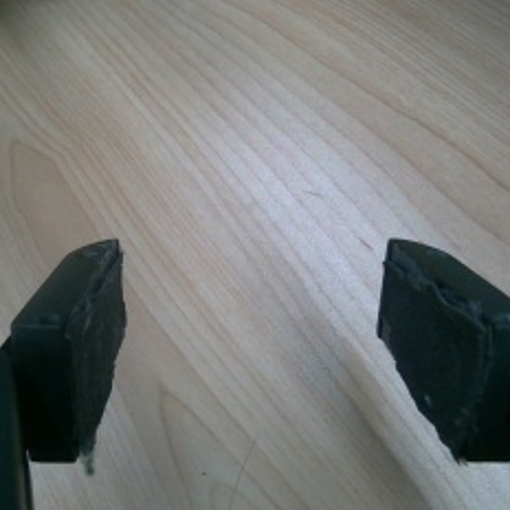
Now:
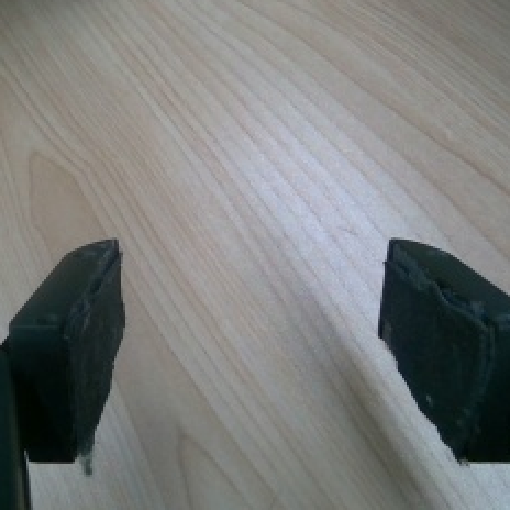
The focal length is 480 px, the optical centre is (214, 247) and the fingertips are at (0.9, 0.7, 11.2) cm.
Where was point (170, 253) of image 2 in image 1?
[152, 232]
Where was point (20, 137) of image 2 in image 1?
[1, 127]
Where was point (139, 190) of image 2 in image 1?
[116, 169]
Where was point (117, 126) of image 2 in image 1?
[93, 111]
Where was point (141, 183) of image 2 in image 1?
[117, 162]
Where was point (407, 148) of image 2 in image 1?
[367, 116]
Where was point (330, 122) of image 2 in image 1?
[293, 95]
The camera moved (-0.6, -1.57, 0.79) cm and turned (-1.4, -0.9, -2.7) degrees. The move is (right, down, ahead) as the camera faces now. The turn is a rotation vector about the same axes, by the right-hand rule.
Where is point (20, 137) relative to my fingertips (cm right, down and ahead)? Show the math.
Same point in image 1: (1, 127)
Lens distortion: small
With the camera's turn undone = (1, 127) rotated by (1.4, 0.9, 2.7) degrees = (15, 106)
Parallax in y = 106 - 137 = -31 px
Pixels from centre = 106 - 247 = -141 px
Depth = (focal length × move down - pixels from centre × move ahead) / parallax = (480 × (-1.57) - (-141) × 0.79) / (-31) = (-753.6 - (-111.39)) / (-31) = -642.21 / (-31) = 20.7 cm
Right of the camera = (x - centre x) × depth / focal length = (20 - 214) × 20.7 / 480 = -8.4 cm
Down from the camera = (y - centre y) × depth / focal length = (137 - 247) × 20.7 / 480 = -4.7 cm
From the fingertips = (right, down, depth) - fingertips = (-8.4, -4.7, 20.7) - (0.9, 0.7, 11.2) = (-9.3, -5.4, 9.5) cm
Would closing now pinch that exact spot? no
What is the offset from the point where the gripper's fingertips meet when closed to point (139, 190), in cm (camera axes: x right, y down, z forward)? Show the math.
Same point in image 1: (116, 169)
Lens distortion: small
With the camera's turn undone = (116, 169) rotated by (1.4, 0.9, 2.7) degrees = (127, 153)
Parallax in y = 153 - 190 = -37 px
Pixels from centre = 153 - 247 = -94 px
Depth = (focal length × move down - pixels from centre × move ahead) / parallax = (480 × (-1.57) - (-94) × 0.79) / (-37) = (-753.6 - (-74.26)) / (-37) = -679.34 / (-37) = 18.4 cm
Right of the camera = (x - centre x) × depth / focal length = (139 - 214) × 18.4 / 480 = -2.9 cm
Down from the camera = (y - centre y) × depth / focal length = (190 - 247) × 18.4 / 480 = -2.2 cm
From the fingertips = (right, down, depth) - fingertips = (-2.9, -2.2, 18.4) - (0.9, 0.7, 11.2) = (-3.8, -2.9, 7.2) cm
Would closing now pinch that exact spot? no
